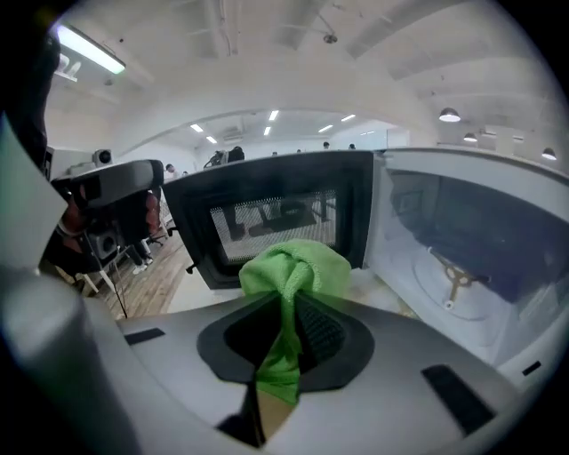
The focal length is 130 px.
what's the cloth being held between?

the gripper's black jaws

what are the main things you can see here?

a green cloth, an open microwave, gripper jaws, ceiling lights

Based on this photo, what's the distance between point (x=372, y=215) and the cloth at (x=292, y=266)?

roughly 18.3 cm

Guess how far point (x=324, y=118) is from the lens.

317.3 cm.

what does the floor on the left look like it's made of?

wood planks

